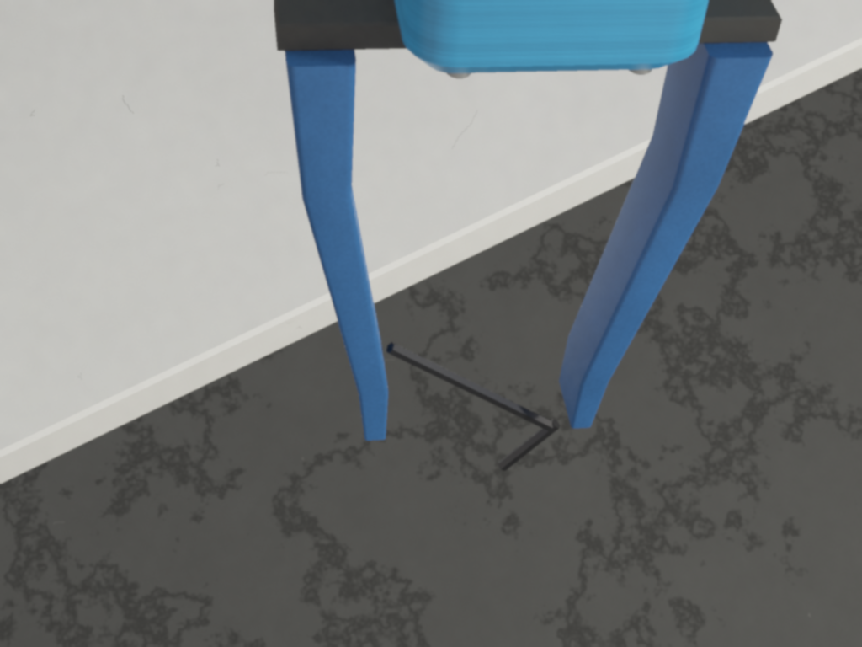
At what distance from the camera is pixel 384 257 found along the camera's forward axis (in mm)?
527

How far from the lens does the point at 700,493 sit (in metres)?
1.38

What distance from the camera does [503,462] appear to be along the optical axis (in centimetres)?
35.8

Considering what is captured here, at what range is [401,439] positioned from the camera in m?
1.40

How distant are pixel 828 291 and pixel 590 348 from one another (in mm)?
1207

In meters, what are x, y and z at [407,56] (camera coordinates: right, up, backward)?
(-0.010, 0.113, -0.559)

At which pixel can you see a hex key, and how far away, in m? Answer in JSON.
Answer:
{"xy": [487, 396], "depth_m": 0.336}

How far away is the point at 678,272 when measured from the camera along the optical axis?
57.79 inches

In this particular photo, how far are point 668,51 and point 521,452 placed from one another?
0.15m

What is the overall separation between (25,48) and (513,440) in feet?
2.99

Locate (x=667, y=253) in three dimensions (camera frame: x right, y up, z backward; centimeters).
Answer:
(5.3, 1.6, -29.6)

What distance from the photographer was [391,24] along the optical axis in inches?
9.74

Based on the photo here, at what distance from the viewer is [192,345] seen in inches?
20.21

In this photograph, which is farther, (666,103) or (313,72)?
(666,103)

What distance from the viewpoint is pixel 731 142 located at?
27.4cm

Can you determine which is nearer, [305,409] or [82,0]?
[82,0]

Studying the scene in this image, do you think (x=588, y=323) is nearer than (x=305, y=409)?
Yes

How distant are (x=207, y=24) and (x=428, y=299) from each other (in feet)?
2.96
